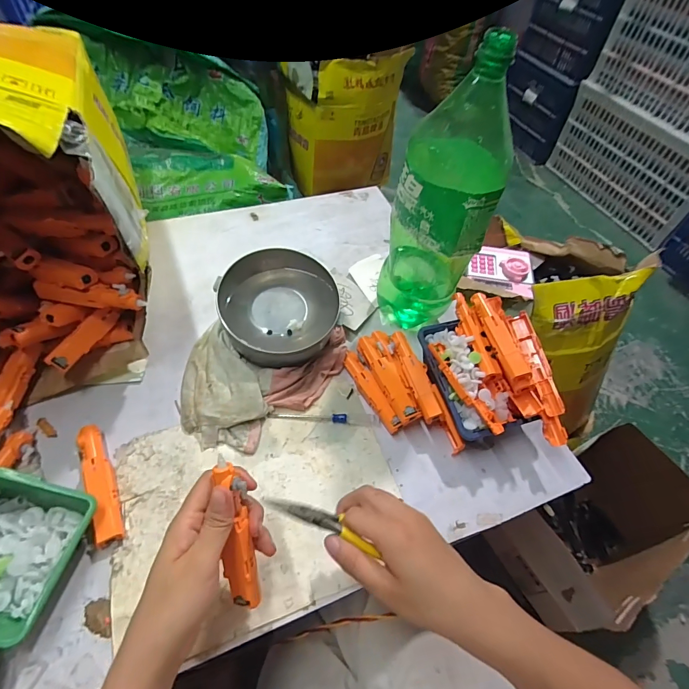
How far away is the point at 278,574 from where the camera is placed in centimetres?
35.2

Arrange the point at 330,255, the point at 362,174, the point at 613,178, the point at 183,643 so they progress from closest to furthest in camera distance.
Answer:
the point at 183,643, the point at 330,255, the point at 362,174, the point at 613,178

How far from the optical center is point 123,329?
17.33 inches

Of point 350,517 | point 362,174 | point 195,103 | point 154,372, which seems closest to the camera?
point 350,517

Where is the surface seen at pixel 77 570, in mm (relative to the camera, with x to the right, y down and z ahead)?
(-238, 201, 341)

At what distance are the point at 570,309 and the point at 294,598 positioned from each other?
0.495 meters

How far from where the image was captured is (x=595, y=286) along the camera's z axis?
53.3 centimetres

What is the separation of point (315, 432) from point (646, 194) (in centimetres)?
171.5

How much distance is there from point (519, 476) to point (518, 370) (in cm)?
12.5

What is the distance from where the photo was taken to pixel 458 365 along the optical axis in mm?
427

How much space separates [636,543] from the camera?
95.7 cm

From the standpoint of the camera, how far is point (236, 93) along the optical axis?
867 mm

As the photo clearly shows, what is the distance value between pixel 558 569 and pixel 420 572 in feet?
2.124

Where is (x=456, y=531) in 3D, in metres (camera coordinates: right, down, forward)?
(0.115, 0.190, 0.390)

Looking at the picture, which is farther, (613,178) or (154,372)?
(613,178)

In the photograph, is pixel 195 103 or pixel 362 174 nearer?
pixel 195 103

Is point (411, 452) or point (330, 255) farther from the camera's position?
point (330, 255)

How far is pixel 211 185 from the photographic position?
686 mm

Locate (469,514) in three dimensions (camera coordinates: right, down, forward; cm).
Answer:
(13.1, 17.7, 40.0)

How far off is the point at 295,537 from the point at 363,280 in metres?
0.363

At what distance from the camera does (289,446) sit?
16.78 inches

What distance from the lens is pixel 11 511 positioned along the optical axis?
0.342 m

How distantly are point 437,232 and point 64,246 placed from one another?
1.272 ft
